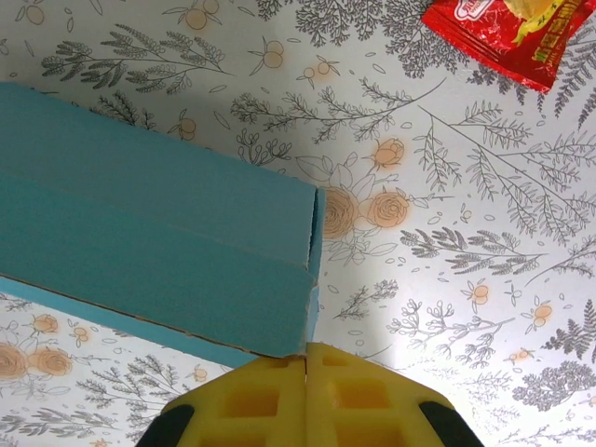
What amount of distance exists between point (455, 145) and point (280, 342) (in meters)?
0.200

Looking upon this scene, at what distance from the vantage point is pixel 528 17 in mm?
196

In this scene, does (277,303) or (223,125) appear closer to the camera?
(277,303)

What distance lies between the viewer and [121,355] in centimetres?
29.4

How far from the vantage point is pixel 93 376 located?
11.89 inches

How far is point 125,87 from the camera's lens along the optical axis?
21.7cm

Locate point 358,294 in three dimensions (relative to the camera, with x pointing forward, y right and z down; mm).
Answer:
(278, 44, 55)

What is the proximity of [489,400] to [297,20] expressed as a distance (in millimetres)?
346

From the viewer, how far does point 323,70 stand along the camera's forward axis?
0.711 feet

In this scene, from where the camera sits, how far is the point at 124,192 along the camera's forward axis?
0.119 metres

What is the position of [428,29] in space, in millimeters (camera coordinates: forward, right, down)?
(210, 74, -113)

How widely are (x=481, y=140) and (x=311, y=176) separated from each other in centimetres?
11.3

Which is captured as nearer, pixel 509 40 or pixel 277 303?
pixel 277 303

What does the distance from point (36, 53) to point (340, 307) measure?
25.7 cm

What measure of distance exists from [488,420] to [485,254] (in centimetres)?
17.7

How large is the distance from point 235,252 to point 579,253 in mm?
282

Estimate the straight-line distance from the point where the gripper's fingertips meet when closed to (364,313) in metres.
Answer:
0.200

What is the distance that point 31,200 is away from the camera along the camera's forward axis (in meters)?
0.102

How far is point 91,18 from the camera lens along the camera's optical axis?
203 mm

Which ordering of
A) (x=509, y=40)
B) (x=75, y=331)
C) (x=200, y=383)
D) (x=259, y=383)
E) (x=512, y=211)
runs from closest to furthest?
(x=259, y=383)
(x=509, y=40)
(x=512, y=211)
(x=75, y=331)
(x=200, y=383)

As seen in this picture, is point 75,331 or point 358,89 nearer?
point 358,89

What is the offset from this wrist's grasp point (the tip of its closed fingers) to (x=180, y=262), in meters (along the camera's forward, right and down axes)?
(0.003, -0.033, -0.025)

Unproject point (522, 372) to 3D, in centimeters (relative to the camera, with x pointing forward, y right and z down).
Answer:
(31.2, 19.3, 12.9)

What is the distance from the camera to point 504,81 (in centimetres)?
22.2

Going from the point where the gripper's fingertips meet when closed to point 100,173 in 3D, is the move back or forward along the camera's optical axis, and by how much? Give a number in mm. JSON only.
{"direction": "forward", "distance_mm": 34}

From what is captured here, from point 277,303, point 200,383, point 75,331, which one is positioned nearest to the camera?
point 277,303

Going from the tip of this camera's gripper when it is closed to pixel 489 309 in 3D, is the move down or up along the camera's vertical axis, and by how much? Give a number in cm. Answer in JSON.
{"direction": "down", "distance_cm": 3.3}
